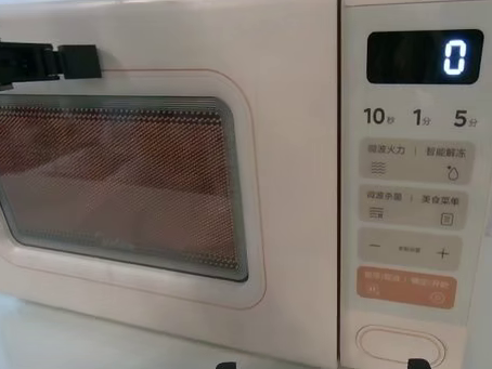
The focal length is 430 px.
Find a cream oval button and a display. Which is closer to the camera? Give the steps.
Cream oval button: at (387, 343), depth ≈ 28.1 cm
Display: at (402, 56), depth ≈ 20.4 cm
Comparison: 20.4 < 28.1
Closer to the camera: display
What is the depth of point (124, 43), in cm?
24.5
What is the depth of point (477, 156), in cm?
21.4
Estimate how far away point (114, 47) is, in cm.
24.8
